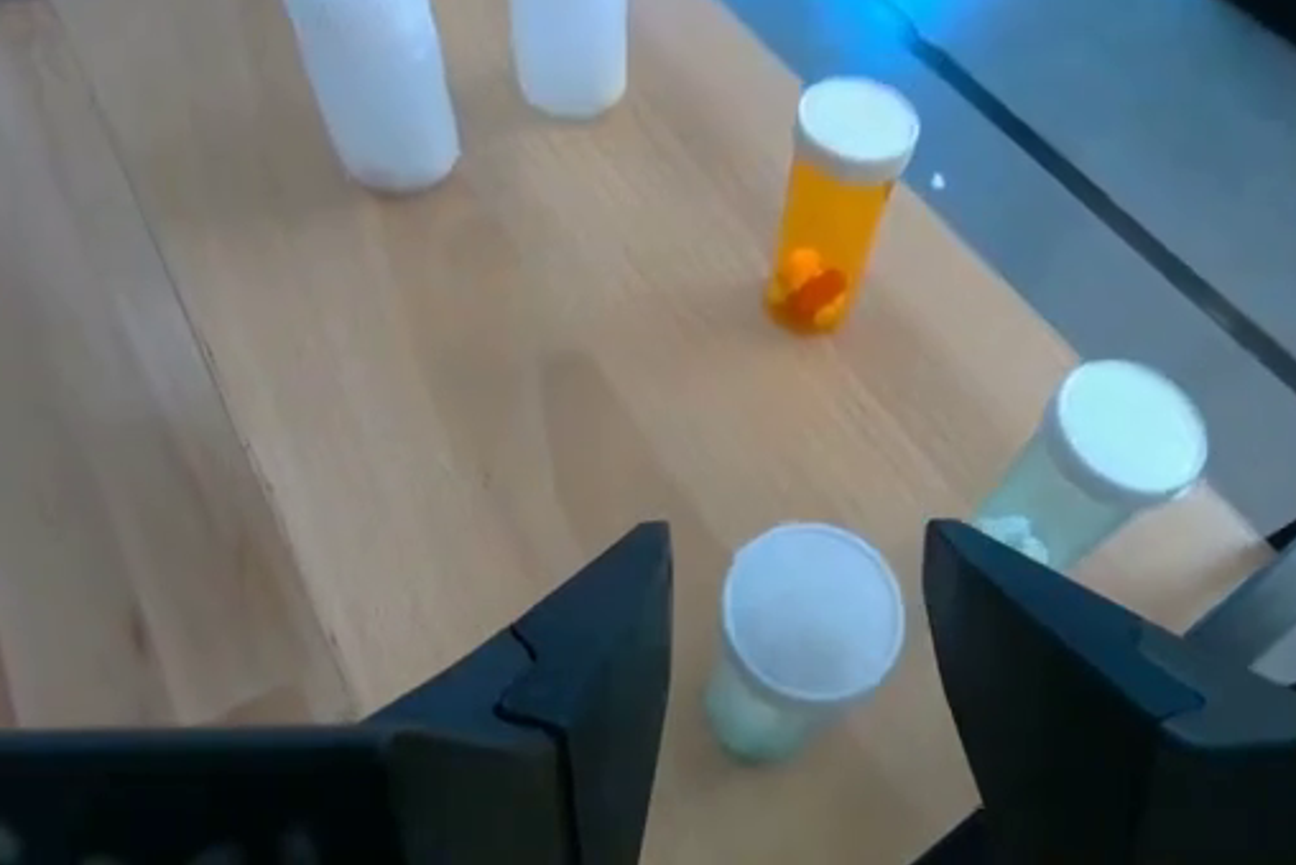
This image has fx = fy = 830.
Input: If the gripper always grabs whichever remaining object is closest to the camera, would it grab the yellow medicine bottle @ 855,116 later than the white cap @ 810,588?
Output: yes
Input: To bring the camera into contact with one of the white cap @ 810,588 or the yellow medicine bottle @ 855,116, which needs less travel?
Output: the white cap
